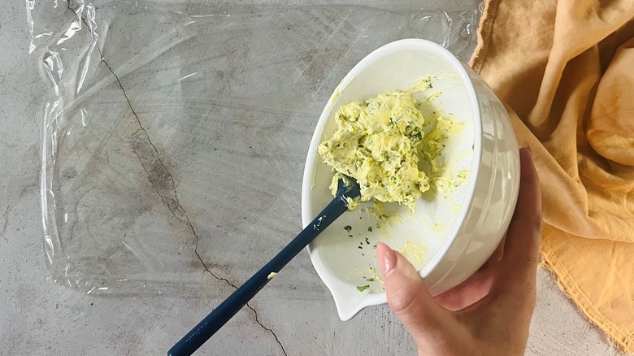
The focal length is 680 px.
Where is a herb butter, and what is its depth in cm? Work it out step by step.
Pixel: (379, 148)
Endpoints: (366, 100), (394, 201)
Apparent span = sqrt((394 - 366)**2 + (201 - 100)**2) = 105 px
True span ~ 6.4 cm
Distance = focal length * true span / apparent span = 680 * 6.4 / 105 = 41.4 cm
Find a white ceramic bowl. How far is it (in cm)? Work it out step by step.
Pixel: (433, 214)
Endpoints: (345, 319), (462, 63)
Apparent span = sqrt((462 - 345)**2 + (319 - 63)**2) = 281 px
True span ~ 16.9 cm
Distance = focal length * true span / apparent span = 680 * 16.9 / 281 = 40.9 cm
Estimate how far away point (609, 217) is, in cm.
47.5
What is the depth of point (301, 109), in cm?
54.4
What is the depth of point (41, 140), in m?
0.560
